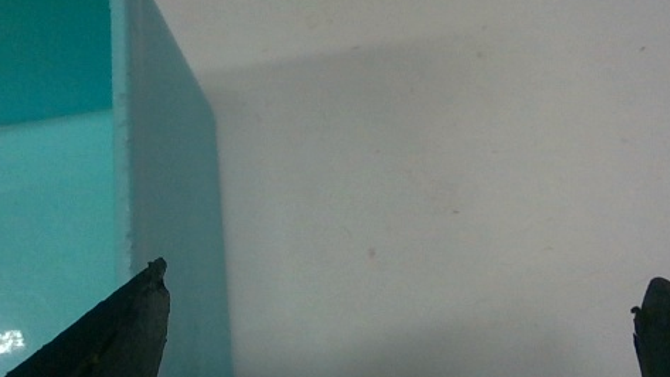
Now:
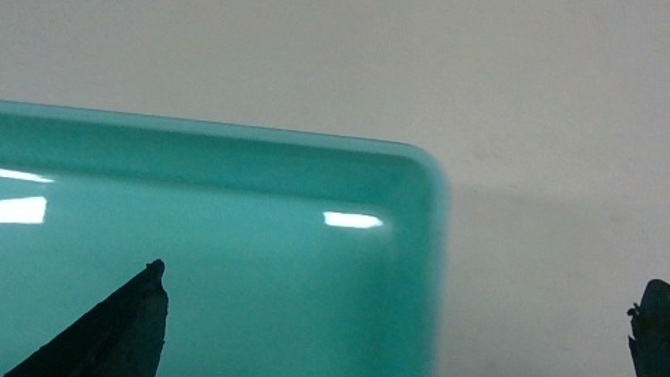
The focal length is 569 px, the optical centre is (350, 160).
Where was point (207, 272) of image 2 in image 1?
[75, 264]
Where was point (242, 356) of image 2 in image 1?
hidden
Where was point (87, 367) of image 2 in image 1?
on the gripper
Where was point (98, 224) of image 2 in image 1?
out of view
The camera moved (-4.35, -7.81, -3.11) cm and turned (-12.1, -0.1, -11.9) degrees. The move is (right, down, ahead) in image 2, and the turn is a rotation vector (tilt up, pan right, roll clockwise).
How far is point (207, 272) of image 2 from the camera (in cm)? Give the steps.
In image 1: (75, 264)
Lens distortion: small
Without the rotation = (75, 264) rotated by (12.1, 0.1, 11.9) degrees = (75, 85)
Parallax in y = 85 − 272 = -187 px
Pixels from centre = 85 − 160 = -75 px
Depth = (focal length × move down − pixels from centre × move ahead) ÷ parallax = (569 × (-7.81) − (-75) × (-3.11)) ÷ (-187) = (-4443.89 − 233.25) ÷ (-187) = -4677.14 ÷ (-187) = 25.0 cm
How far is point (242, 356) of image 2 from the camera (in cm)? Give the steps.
In image 1: hidden, so can't triangulate
Depth ≈ 24.4 cm
